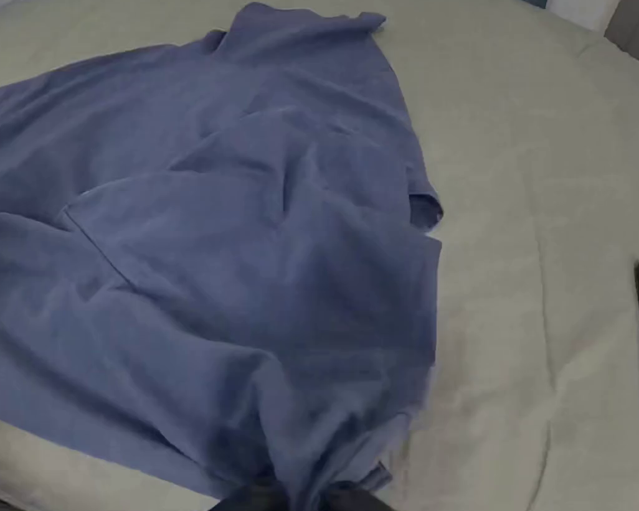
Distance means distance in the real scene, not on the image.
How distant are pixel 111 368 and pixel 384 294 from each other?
0.154m

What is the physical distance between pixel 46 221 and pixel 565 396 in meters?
0.368

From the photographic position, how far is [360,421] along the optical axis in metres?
0.142

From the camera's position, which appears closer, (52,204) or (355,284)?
(355,284)

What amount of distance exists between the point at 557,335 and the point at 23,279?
14.17 inches

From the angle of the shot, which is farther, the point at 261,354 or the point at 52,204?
the point at 52,204

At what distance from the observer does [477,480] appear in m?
0.148

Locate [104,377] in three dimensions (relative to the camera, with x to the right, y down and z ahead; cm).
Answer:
(-11.6, 6.2, 15.9)

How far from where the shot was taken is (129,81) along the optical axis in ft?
0.953

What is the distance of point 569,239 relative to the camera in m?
0.236

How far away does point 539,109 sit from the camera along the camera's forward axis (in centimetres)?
32.5

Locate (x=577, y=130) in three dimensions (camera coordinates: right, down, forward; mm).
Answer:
(283, -150, 315)

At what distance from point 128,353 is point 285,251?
10.3 cm

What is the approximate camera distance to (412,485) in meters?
0.146

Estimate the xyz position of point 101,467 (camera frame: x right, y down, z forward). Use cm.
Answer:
(-11.8, 11.0, 14.2)

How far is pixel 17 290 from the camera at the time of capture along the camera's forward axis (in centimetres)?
18.1

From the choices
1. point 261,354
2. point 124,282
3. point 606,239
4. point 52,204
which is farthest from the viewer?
point 606,239

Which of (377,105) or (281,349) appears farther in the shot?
(377,105)

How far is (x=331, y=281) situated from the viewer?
7.54 inches

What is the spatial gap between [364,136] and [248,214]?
107 mm

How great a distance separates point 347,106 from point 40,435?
31.5 cm

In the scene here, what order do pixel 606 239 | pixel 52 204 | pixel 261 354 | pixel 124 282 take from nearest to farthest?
pixel 261 354 < pixel 124 282 < pixel 52 204 < pixel 606 239

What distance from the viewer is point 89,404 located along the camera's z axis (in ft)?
0.503
